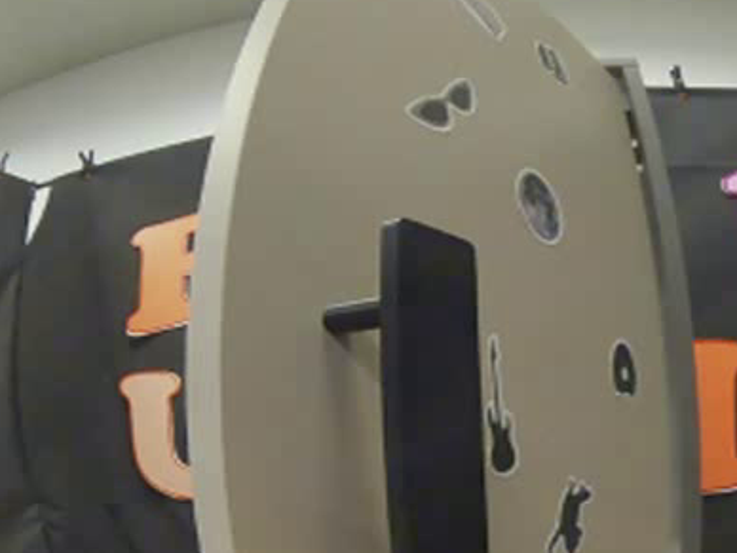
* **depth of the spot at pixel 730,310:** 35.5in
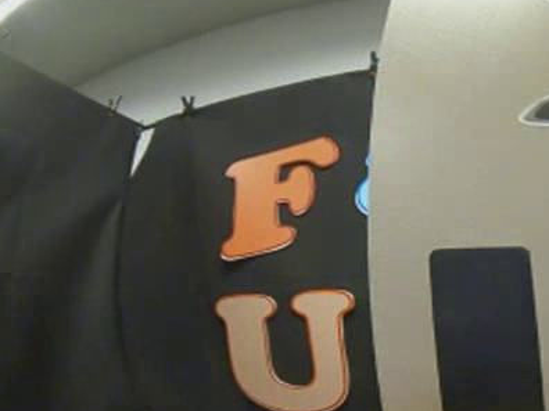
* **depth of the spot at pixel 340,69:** 42.3in
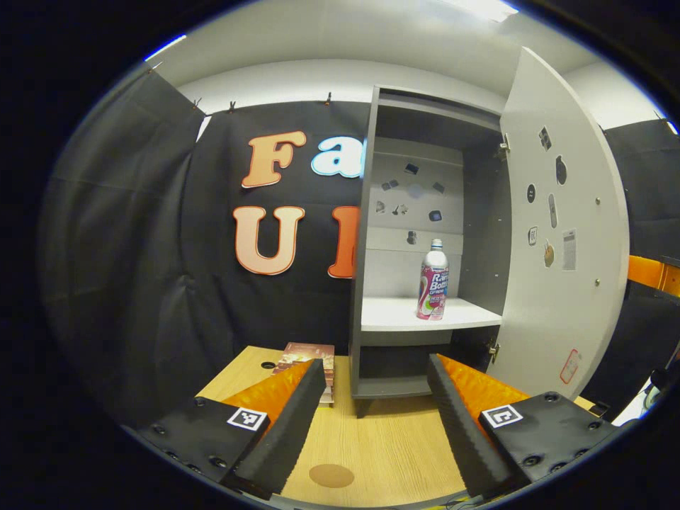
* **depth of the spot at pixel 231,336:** 39.9in
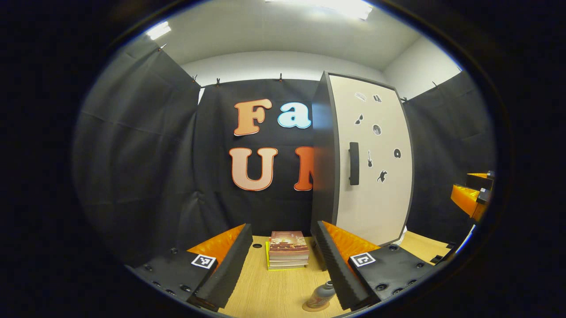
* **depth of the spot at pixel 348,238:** 4.0in
